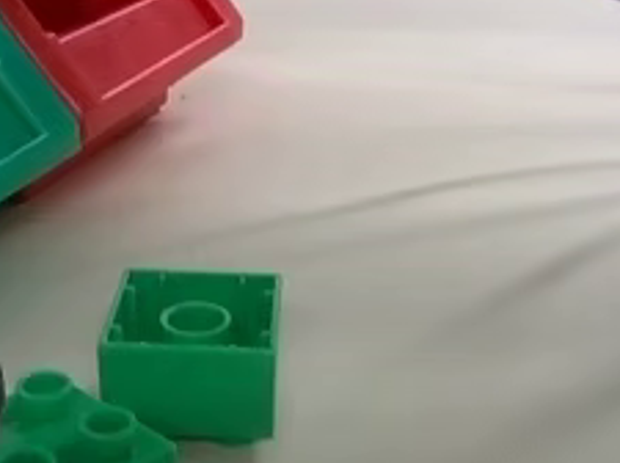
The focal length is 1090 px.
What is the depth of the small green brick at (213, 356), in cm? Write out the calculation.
Actual span ≈ 3.2 cm
Edge pixels: (100, 352), (276, 359)
Apparent span = √((276 - 100)² + (359 - 352)²) = 176 px
Distance from the camera = focal length × actual span / apparent span = 1090 × 3.2 / 176 = 19.8 cm
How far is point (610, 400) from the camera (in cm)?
22.5
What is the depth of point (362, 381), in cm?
23.0
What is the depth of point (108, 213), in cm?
30.1
